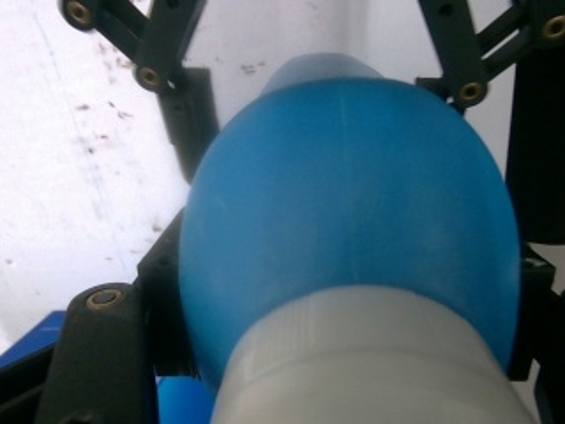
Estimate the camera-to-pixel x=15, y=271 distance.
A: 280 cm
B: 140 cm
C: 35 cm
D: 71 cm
C
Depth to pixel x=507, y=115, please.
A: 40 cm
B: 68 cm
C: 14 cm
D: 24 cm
D
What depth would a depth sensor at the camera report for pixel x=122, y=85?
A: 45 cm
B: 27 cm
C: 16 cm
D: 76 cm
B
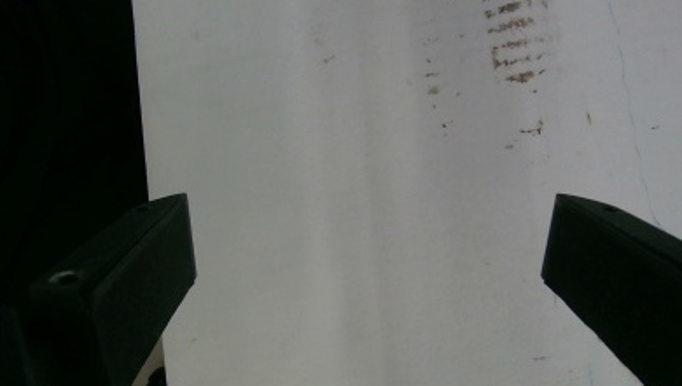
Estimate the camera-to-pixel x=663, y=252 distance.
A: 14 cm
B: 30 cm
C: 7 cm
C
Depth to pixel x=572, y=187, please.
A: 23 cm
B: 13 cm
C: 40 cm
A
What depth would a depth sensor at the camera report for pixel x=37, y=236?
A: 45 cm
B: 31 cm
B
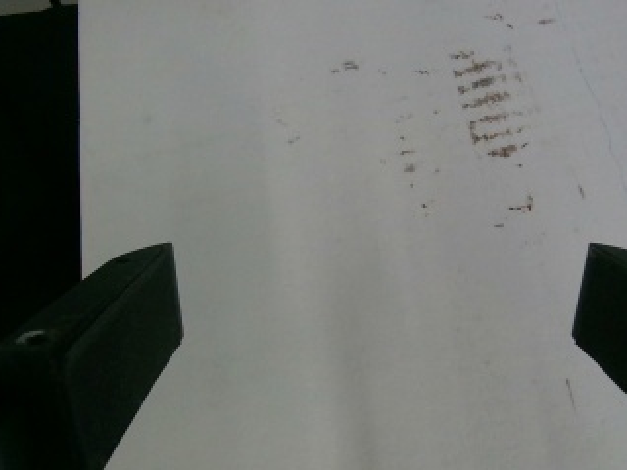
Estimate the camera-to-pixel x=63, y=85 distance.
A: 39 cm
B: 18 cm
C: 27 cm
A
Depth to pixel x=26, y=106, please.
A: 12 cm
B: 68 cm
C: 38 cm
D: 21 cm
C
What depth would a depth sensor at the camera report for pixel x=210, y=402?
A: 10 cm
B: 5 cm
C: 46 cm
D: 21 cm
D
